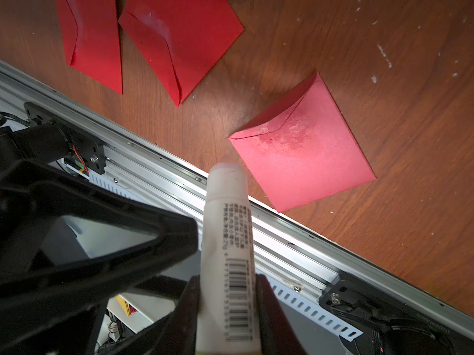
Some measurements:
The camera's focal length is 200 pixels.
Input: Is it the red envelope @ (298, 149) or the white glue stick that's closer to the camera?
Output: white glue stick
Input: Edge to edge, how wide is the red envelope @ (298, 149) (millimetres)? Number only.
Output: 104
Input: Determine the distance from the red envelope @ (298, 149) to the white glue stick @ (227, 318). [millimetres] Number only.
Output: 164
